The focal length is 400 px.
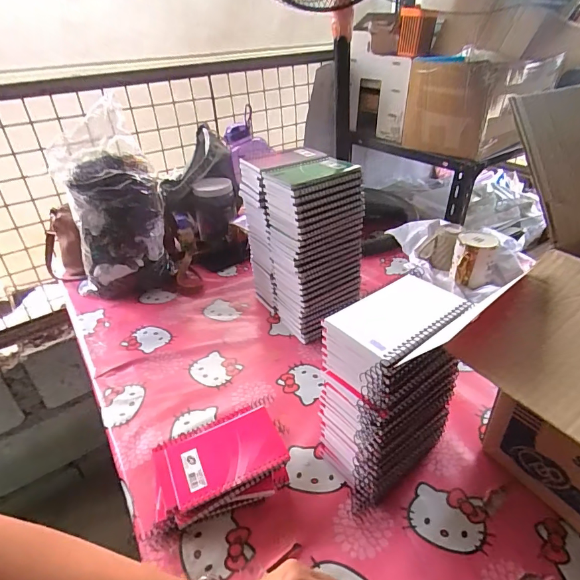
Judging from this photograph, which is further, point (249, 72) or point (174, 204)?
point (249, 72)

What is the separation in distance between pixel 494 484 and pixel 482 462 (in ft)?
0.098

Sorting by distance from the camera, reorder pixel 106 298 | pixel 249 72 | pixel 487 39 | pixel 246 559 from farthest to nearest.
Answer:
1. pixel 249 72
2. pixel 487 39
3. pixel 106 298
4. pixel 246 559

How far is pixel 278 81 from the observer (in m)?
1.161

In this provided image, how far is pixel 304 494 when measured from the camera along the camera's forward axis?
483 mm

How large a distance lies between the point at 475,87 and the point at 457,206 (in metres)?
0.289

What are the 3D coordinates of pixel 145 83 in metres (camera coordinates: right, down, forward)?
(-0.343, -0.490, 0.957)

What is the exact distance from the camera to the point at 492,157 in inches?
40.08

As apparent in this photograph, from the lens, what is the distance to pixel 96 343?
0.726 meters

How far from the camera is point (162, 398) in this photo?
2.020 ft

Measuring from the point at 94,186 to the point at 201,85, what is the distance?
46.7 centimetres

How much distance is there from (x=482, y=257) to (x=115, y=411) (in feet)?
2.310

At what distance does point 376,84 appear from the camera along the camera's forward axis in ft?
3.821

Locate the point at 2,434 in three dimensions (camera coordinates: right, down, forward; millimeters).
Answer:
(-753, 378, 1055)

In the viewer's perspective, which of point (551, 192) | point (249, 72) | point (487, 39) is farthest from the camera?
point (249, 72)

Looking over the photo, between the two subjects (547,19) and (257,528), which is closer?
(257,528)

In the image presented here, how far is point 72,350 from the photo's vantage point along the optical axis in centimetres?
107.5

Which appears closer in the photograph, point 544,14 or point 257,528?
point 257,528

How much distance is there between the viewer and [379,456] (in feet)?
1.392

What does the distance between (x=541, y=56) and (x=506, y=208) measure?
417mm

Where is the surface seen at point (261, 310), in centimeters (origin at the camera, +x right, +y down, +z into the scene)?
(-5.7, 4.0, 80.1)

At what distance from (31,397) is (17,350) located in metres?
0.131

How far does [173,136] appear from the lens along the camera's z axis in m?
1.046
